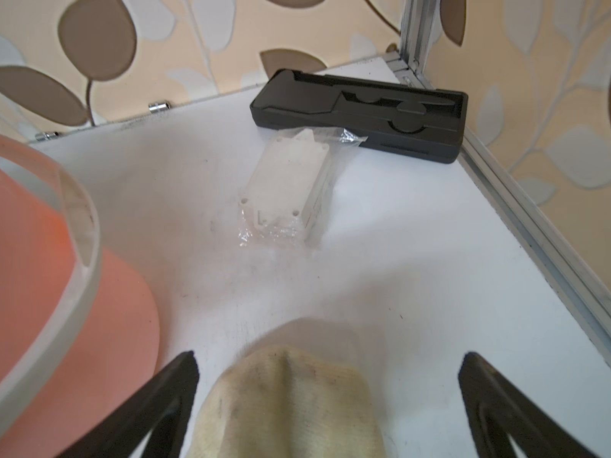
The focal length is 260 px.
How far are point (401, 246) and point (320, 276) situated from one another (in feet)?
0.256

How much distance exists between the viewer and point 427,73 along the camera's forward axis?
0.413 m

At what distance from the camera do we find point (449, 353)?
0.180 metres

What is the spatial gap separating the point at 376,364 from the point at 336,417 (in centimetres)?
4.8

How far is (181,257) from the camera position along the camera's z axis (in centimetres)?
25.9

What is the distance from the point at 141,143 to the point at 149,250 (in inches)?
6.93

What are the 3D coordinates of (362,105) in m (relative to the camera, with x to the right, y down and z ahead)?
(0.069, -0.138, 0.300)

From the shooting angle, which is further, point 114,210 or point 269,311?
point 114,210

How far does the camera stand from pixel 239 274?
0.785 ft

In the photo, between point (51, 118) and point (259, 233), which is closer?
point (259, 233)

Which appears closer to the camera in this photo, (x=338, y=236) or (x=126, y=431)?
(x=126, y=431)

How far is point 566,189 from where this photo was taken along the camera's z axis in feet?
0.780

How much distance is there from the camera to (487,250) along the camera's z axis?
21.5cm

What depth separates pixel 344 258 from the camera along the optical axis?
23.0 centimetres

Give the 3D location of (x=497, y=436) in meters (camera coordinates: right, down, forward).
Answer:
(0.057, 0.058, 0.073)

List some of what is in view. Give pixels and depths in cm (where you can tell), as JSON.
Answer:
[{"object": "pink bucket", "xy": [15, 278]}, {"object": "cloth", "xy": [285, 400], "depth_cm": 16.2}, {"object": "clear plastic packet", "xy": [289, 190]}, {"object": "black moulded tray", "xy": [365, 111], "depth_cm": 29.3}]

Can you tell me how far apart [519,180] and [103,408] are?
1.381 ft

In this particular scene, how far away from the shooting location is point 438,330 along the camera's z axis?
0.189 meters
